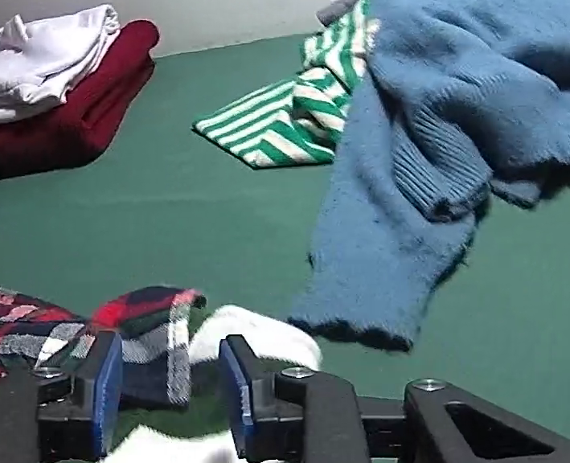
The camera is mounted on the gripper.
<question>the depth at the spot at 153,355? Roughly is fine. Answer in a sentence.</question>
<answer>In camera coordinates, the spot at 153,355 has a depth of 0.22 metres.</answer>
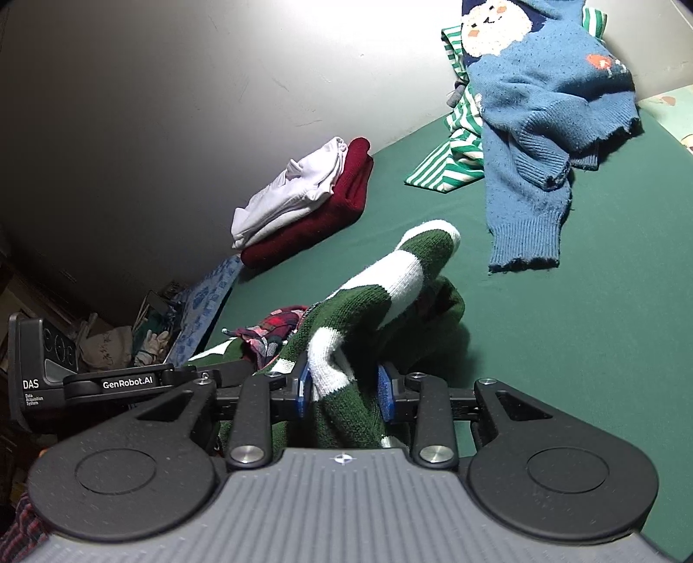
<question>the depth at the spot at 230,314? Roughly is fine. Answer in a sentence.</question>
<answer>In camera coordinates, the spot at 230,314 has a depth of 0.59 metres.</answer>
